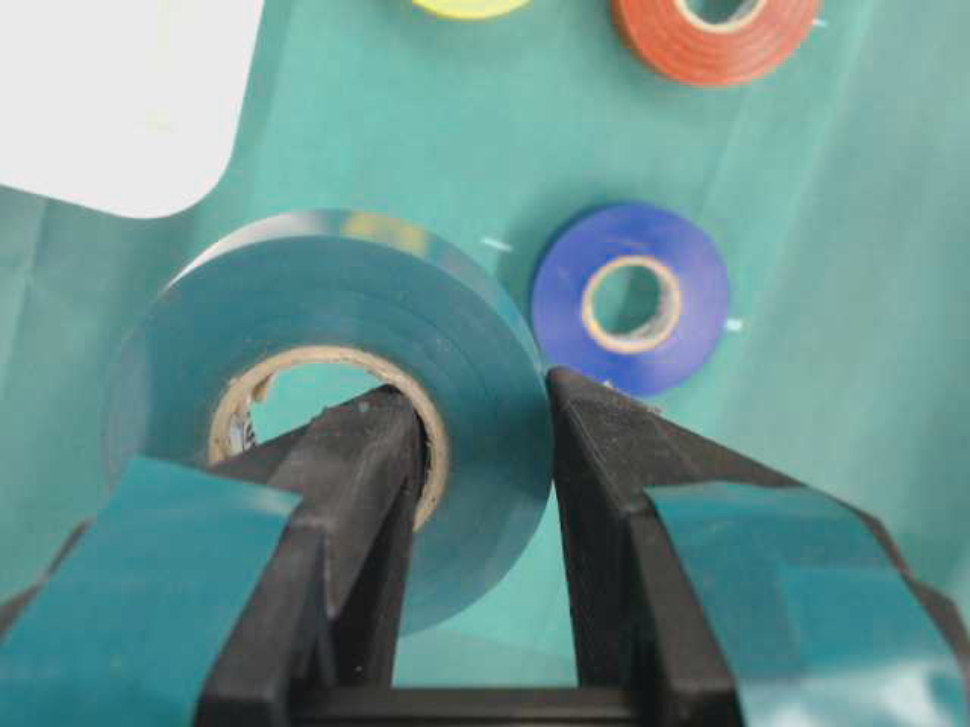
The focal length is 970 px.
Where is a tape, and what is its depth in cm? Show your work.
Position in the image: (647, 359)
Edge pixels: (543, 261), (721, 331)
Apparent span = sqrt((721 - 543)**2 + (331 - 261)**2) = 191 px
Physical span ~ 7.5 cm
Depth = focal length * physical span / apparent span = 970 * 7.5 / 191 = 38.1 cm
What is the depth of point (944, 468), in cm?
41.7
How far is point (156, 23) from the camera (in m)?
0.349
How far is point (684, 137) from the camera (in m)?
0.371
